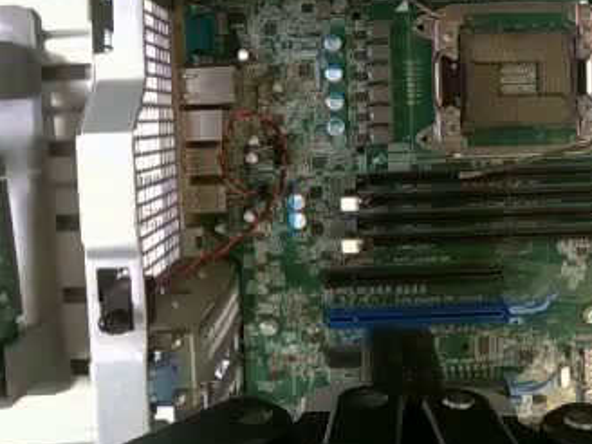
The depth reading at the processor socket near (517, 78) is 0.344 m.
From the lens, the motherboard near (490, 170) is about 0.351 m away.
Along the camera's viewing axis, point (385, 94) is 0.348 m out.
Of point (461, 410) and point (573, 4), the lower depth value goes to point (461, 410).
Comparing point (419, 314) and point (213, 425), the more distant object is point (419, 314).
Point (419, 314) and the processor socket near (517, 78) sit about 0.129 m from each other.
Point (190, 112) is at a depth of 0.332 m.
